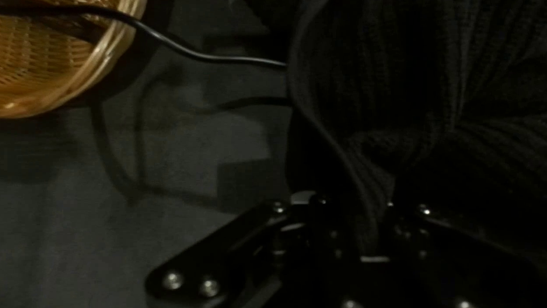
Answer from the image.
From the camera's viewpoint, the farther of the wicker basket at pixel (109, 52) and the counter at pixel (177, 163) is the counter.
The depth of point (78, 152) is 23.2 centimeters.
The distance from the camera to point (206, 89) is 21.1 centimeters.
